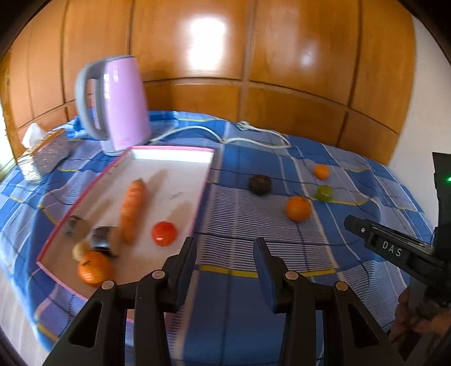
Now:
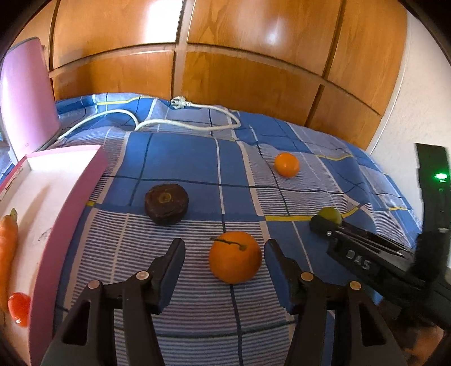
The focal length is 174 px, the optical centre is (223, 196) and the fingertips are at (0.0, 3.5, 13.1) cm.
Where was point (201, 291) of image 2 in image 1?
[283, 224]
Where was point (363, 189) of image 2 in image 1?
[374, 190]
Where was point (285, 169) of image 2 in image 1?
[320, 174]
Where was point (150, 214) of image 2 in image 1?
[253, 188]
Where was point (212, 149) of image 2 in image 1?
[276, 159]
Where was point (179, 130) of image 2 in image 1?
[253, 146]
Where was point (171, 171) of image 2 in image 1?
[257, 170]
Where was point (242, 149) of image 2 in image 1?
[294, 161]
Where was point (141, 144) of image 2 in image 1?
[232, 152]
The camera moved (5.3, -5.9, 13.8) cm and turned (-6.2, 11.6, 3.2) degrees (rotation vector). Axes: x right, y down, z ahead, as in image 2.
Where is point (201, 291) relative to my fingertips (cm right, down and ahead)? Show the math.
In image 1: (283, 224)
Lens distortion: too large to triangulate
Depth ≈ 11.2 cm
Right of the camera ≈ -1.6 cm
Down from the camera ≈ 6.9 cm
Offset = (right, down, depth) - fingertips = (-1.6, 6.9, 11.2) - (0.0, 3.5, 13.1) = (-1.6, 3.4, -1.9) cm
If I closed now, would that point be between the fingertips? no
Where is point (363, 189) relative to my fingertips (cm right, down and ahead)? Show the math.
In image 1: (374, 190)
Lens distortion: too large to triangulate
Depth ≈ 22.4 cm
Right of the camera ≈ 23.7 cm
Down from the camera ≈ -1.2 cm
Offset = (right, down, depth) - fingertips = (23.7, -1.2, 22.4) - (0.0, 3.5, 13.1) = (23.7, -4.7, 9.3) cm
If I closed now, would that point be between the fingertips? no
